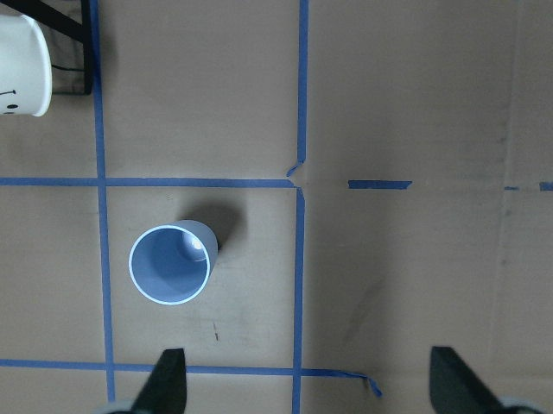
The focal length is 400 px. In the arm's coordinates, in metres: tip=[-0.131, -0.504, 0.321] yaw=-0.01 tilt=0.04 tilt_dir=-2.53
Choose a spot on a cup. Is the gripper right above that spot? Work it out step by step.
Cup: pixel (174, 256)
Going straight down, the gripper lands at: (299, 220)
Gap right in the picture ~ -0.150 m
Gap up in the picture ~ -0.041 m
Picture right, in the arm's axes = (cos(yaw), sin(yaw)) = (cos(-0.01), sin(-0.01)) = (1.000, -0.010)
Picture up, in the arm's axes = (-sin(yaw), cos(yaw)) = (0.010, 1.000)
Move = gap right * picture right + gap up * picture up = -0.150 * (1.000, -0.010) + (-0.041) * (0.010, 1.000) = (-0.150, -0.040) m
Target = tip + move = (-0.131, -0.504) + (-0.150, -0.040) = (-0.281, -0.544) m
Distance to move = sqrt((-0.150)**2 + (-0.040)**2) = 0.155 m
Lined up (within 0.02 m)? 0.155 >= 0.02, so no
